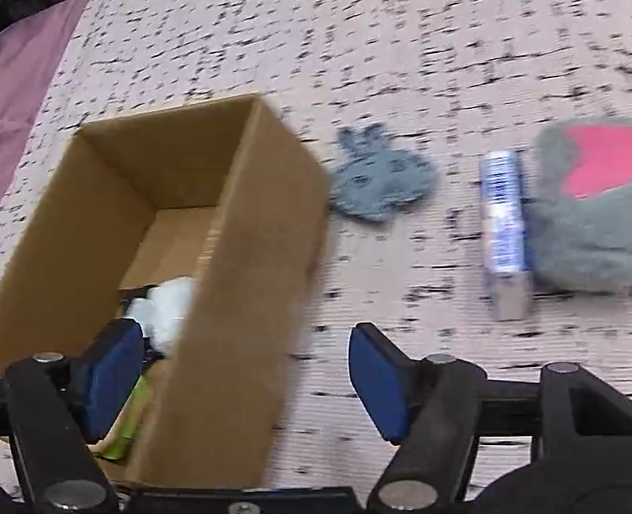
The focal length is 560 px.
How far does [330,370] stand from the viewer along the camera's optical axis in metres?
0.289

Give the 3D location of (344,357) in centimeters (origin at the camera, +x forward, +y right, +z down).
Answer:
(29.0, 1.5, 5.2)

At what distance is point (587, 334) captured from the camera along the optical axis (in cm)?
26.0

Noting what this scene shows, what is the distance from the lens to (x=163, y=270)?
14.60 inches

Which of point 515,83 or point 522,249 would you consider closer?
point 522,249

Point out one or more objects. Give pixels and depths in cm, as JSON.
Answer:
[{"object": "pink heart", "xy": [608, 159], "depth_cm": 23.0}, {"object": "box", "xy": [228, 228], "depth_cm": 24.4}, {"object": "blue-and-white pack", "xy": [504, 220], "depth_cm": 25.2}, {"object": "small blue-grey cloth", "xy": [383, 171], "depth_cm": 33.0}]

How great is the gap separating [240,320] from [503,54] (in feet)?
0.866

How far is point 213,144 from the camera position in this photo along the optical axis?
12.64 inches

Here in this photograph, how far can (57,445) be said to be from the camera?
0.065m

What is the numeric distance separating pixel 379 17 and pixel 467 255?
0.232 metres

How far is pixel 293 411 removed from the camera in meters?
0.285

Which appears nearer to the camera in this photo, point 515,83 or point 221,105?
point 221,105

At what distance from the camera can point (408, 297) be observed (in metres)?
0.302

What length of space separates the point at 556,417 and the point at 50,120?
24.47 inches

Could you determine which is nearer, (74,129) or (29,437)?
(29,437)

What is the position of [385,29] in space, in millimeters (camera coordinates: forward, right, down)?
(424, 59, -180)

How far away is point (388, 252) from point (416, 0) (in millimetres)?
242

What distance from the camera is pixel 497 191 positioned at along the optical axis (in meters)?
0.261
